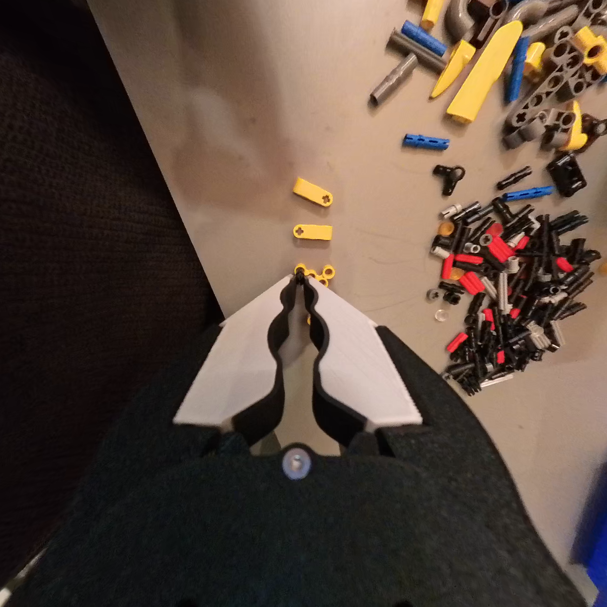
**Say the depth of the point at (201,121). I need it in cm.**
14.0

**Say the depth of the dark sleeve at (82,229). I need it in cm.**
13.0

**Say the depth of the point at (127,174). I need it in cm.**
14.6

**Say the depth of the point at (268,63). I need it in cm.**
13.1

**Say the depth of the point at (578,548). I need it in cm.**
26.1

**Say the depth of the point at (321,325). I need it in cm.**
9.9

